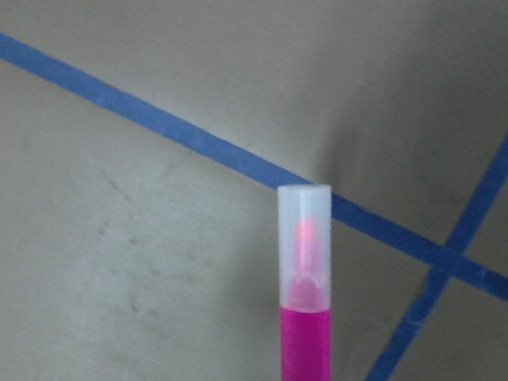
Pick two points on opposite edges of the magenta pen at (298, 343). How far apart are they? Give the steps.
Physical size ≈ 1.5 cm
Endpoints: (281, 343), (330, 343)
Size in pixels = 330 - 281 = 49 px
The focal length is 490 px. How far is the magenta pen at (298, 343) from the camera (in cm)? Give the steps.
Distance = focal length · physical size / size in pixels = 490 · 1.5 / 49 = 15.0 cm
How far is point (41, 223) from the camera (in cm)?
22.5
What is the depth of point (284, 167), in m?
0.218
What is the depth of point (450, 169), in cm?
21.7
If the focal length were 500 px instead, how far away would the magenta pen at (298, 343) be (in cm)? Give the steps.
Distance = focal length · physical size / size in pixels = 500 · 1.5 / 49 = 15.3 cm
